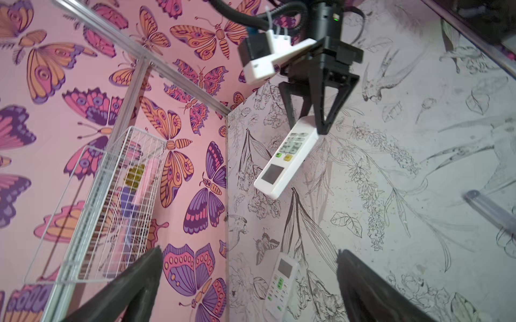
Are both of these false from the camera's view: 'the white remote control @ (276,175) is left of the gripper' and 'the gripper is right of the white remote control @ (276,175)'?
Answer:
yes
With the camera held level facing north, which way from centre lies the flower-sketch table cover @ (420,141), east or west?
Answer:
east
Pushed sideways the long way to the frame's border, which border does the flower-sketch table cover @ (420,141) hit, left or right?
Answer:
left
